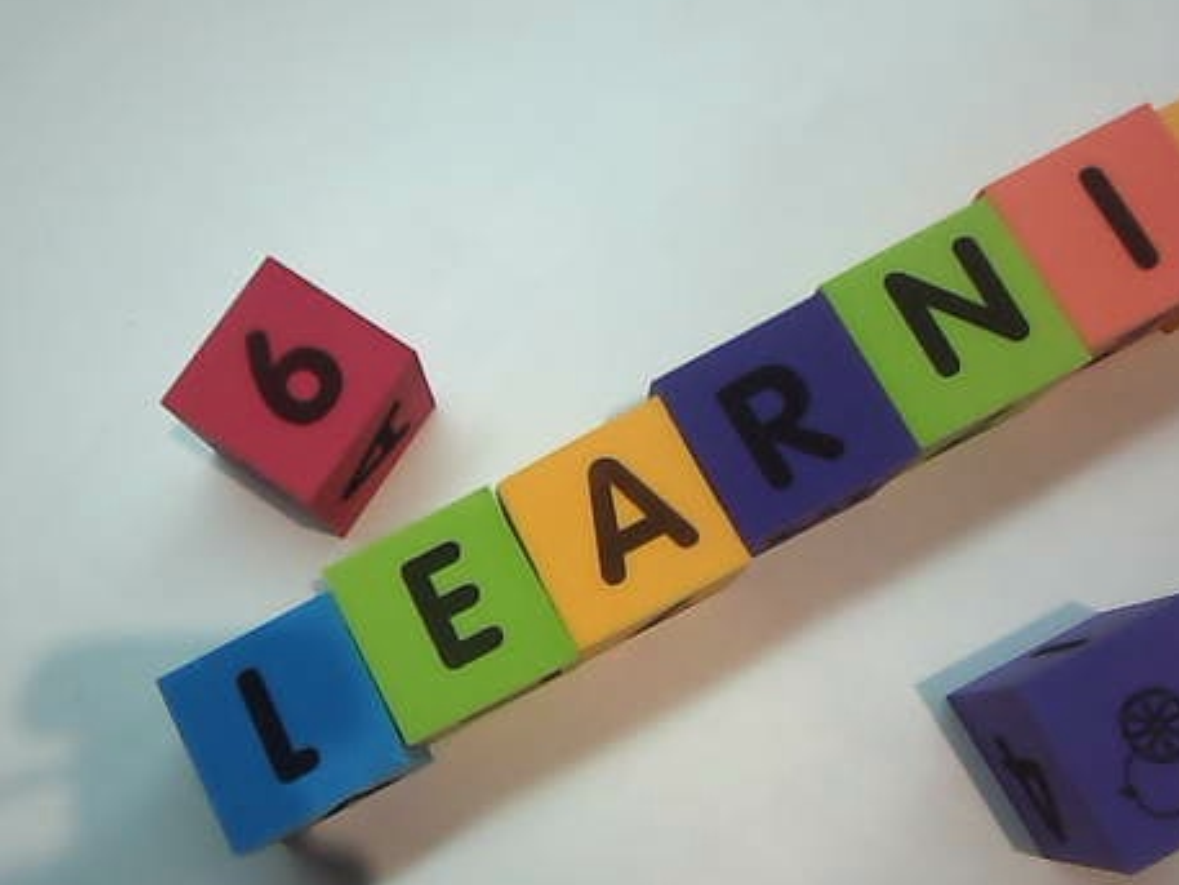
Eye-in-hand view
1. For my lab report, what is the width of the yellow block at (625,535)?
Around 0.047 metres, I'd say.
